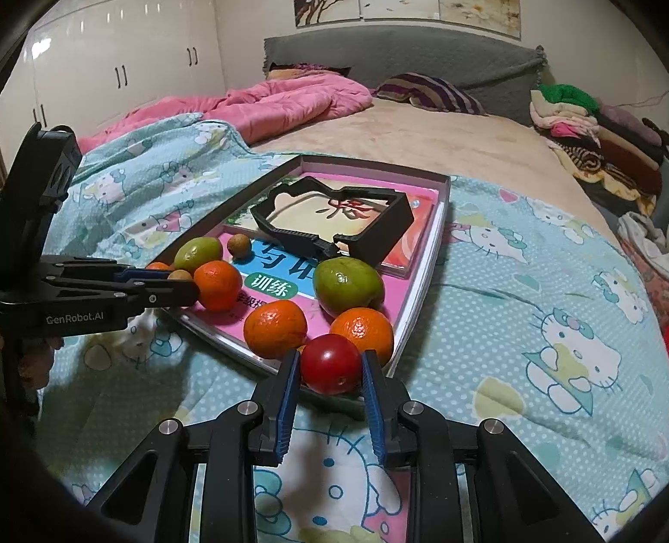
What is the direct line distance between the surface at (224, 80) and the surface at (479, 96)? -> 248.9 centimeters.
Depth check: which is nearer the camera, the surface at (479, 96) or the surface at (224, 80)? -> The surface at (479, 96).
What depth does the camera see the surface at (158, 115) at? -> 73.4 centimeters.
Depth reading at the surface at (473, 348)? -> 15.5 centimeters.
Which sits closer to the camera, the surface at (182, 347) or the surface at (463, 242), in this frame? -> The surface at (182, 347).
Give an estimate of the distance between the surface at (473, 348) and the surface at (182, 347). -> 21.0 centimeters.
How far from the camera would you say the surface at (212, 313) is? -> 19.6 centimeters.
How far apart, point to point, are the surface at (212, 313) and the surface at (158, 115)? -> 102.4 centimeters.
